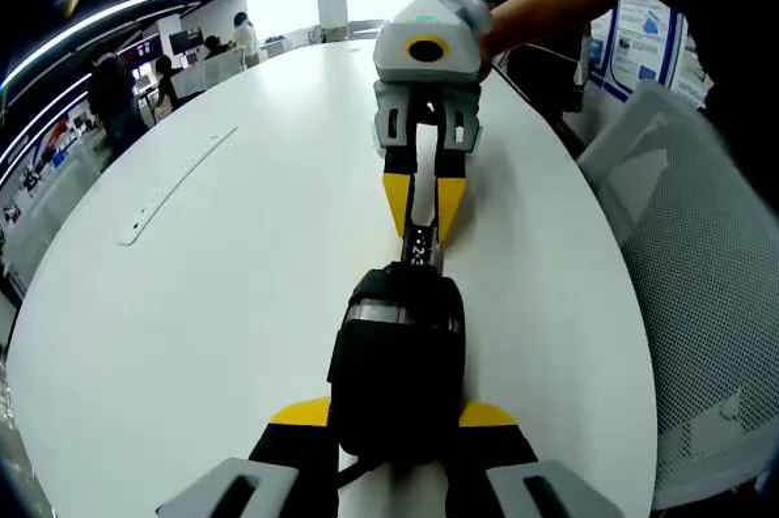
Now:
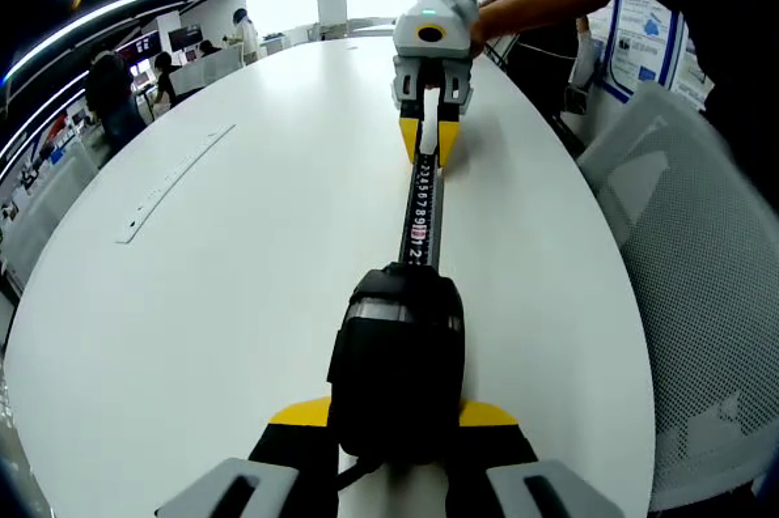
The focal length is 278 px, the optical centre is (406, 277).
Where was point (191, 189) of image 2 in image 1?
[193, 191]
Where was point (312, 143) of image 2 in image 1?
[313, 145]
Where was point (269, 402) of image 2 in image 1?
[269, 402]
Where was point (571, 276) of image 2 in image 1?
[572, 276]
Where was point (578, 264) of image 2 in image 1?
[578, 264]
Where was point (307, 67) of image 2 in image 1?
[308, 69]
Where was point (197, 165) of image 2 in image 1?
[199, 168]
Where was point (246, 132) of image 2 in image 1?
[248, 135]
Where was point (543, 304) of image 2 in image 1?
[544, 304]
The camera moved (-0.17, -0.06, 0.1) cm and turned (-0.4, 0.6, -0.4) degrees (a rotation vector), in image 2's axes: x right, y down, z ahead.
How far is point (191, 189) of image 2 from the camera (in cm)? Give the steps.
Same point in image 1: (193, 191)
Lens distortion: too large to triangulate
Estimated depth ≈ 27.4 cm
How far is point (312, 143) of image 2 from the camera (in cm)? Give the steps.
Same point in image 1: (313, 145)
Lens distortion: too large to triangulate
Estimated depth ≈ 32.2 cm
